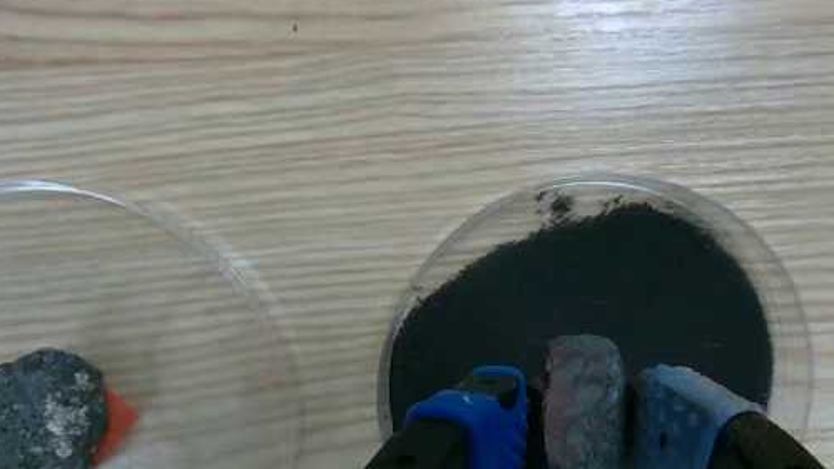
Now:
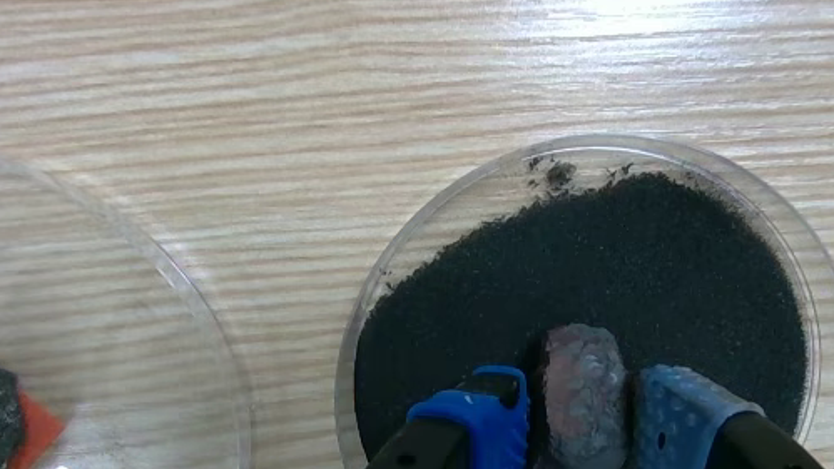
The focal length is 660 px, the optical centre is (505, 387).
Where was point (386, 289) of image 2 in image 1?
[417, 302]
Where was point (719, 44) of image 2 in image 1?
[692, 92]
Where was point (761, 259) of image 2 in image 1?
[732, 269]
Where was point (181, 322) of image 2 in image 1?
[243, 326]
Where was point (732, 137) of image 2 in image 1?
[706, 168]
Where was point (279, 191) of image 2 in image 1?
[329, 215]
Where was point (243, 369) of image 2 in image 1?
[295, 366]
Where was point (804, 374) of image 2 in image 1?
[771, 368]
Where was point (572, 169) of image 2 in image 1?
[572, 200]
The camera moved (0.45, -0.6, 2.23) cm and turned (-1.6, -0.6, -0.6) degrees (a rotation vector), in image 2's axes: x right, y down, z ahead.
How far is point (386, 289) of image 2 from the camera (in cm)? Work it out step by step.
In image 1: (417, 302)
Lens distortion: small
With the camera's turn undone = (417, 302) rotated by (1.6, 0.6, 0.6) degrees = (425, 282)
Shift in x = 425 - 386 = 39 px
Pixels from centre = 425 - 505 = -80 px
Depth = (focal length * move right - pixels from centre * move ahead) / shift = (660 * 0.45 - (-80) * 2.23) / 39 = (297 - (-178.4)) / 39 = 475.4 / 39 = 12.2 cm
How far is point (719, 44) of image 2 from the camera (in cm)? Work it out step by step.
In image 1: (692, 92)
Lens distortion: small
With the camera's turn undone = (692, 92) rotated by (1.6, 0.6, 0.6) degrees = (705, 71)
Shift in y = 71 - 44 = 27 px
Pixels from centre = 71 - 387 = -316 px
Depth = (focal length * move down - pixels from centre * move ahead) / shift = (660 * (-0.6) - (-316) * 2.23) / 27 = (-396 - (-704.68)) / 27 = 308.68 / 27 = 11.4 cm
